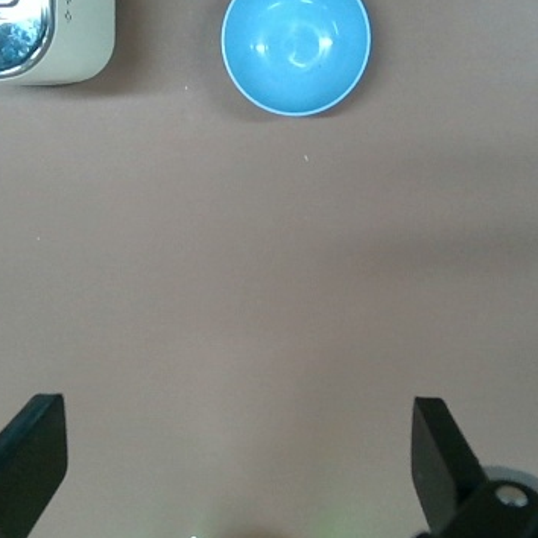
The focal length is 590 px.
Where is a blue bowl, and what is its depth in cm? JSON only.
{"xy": [295, 22], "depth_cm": 56.4}
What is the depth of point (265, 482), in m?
0.678
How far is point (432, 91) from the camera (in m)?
0.589
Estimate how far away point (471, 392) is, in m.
0.649
